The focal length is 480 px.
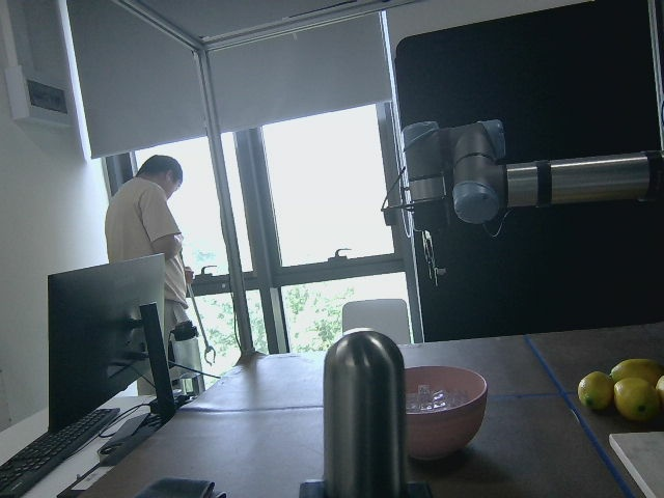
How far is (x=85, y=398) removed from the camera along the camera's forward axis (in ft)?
3.453

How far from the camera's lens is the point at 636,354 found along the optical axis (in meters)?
1.047

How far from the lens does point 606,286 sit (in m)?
2.268

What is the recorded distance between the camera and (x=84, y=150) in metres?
2.901

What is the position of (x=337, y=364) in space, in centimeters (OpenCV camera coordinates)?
(0.1, 3.2, 13.6)

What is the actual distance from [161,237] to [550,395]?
72.12 inches

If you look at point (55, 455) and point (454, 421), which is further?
point (55, 455)

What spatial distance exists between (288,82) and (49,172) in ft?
4.535

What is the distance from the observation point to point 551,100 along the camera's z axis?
232.6 centimetres

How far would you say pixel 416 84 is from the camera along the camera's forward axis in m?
2.426

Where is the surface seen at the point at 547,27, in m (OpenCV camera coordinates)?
(1.025, -1.072, 2.297)

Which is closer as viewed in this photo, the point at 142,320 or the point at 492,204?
the point at 492,204

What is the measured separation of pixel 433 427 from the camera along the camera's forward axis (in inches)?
26.74

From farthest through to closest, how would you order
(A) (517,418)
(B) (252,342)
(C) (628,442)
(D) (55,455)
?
(B) (252,342) → (D) (55,455) → (A) (517,418) → (C) (628,442)

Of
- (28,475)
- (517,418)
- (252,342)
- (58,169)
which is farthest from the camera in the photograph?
(58,169)

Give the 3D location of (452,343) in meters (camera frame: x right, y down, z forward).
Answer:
(0.328, 0.251, 1.317)

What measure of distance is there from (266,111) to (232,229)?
143.1 centimetres

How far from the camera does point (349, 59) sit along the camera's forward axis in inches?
102.75

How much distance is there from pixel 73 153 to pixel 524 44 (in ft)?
8.237

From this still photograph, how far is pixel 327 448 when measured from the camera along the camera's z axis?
137mm

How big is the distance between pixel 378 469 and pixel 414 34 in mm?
2630

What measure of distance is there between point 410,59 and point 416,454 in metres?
2.146

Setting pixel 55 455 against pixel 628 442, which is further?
pixel 55 455
